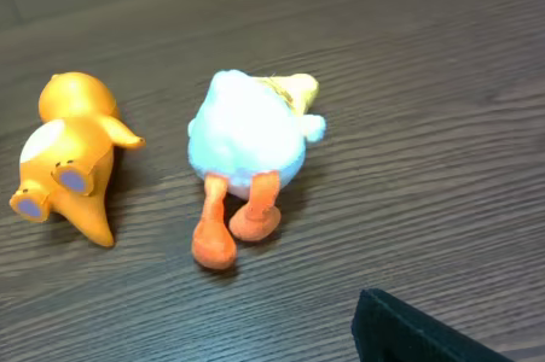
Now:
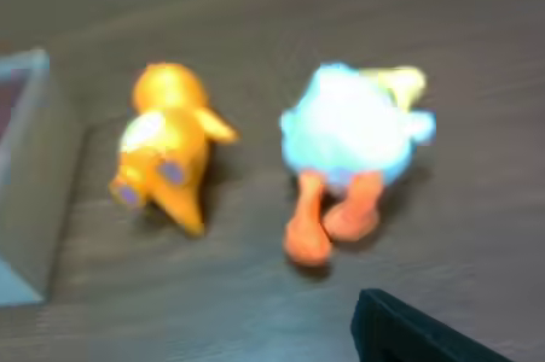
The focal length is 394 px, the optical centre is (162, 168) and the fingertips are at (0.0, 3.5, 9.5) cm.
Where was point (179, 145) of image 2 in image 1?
[81, 154]
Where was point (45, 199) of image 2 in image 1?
out of view
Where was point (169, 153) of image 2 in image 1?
[71, 163]
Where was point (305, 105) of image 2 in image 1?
[204, 110]
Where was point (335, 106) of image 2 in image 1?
[233, 111]
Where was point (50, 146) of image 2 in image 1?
out of view
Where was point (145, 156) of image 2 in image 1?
[46, 166]
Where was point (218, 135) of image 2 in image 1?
[124, 142]
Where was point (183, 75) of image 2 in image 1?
[88, 83]
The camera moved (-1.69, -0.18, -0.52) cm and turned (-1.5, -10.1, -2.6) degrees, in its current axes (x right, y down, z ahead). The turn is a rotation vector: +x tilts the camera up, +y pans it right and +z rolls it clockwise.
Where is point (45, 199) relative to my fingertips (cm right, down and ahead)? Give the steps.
Match in image 1: out of view, so can't triangulate
Estimated depth ≈ 30.1 cm
Right of the camera = (x - centre x) · depth / focal length = (45 - 162) · 30.1 / 394 = -8.9 cm
Down from the camera = (y - centre y) · depth / focal length = (199 - 168) · 30.1 / 394 = 2.4 cm
Offset = (right, down, depth) - fingertips = (-8.9, 2.4, 30.1) - (0.0, 3.5, 9.5) = (-8.9, -1.1, 20.6) cm
Between the fingers? no
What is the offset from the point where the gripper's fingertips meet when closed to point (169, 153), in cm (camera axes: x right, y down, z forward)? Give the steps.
Match in image 1: (71, 163)
Lens distortion: small
With the camera's turn undone = (71, 163) rotated by (1.5, 10.1, 2.6) degrees = (142, 150)
Disparity in x = 142 - 169 = -27 px
Pixels from centre = 142 - 162 = -20 px
Depth = (focal length · move right - pixels from centre · move ahead) / disparity = (394 · (-1.69) - (-20) · (-0.52)) / (-27) = (-665.86 - 10.4) / (-27) = -676.26 / (-27) = 25.0 cm
Right of the camera = (x - centre x) · depth / focal length = (169 - 162) · 25.0 / 394 = 0.4 cm
Down from the camera = (y - centre y) · depth / focal length = (153 - 168) · 25.0 / 394 = -1.0 cm
Offset = (right, down, depth) - fingertips = (0.4, -1.0, 25.0) - (0.0, 3.5, 9.5) = (0.4, -4.5, 15.5) cm
Between the fingers? no
